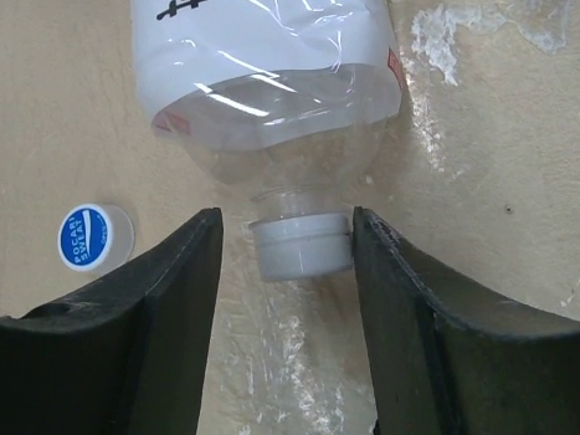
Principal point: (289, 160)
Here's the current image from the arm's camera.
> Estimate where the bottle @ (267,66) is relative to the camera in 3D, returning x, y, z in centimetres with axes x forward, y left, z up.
(13.0, 0.6, 2.5)
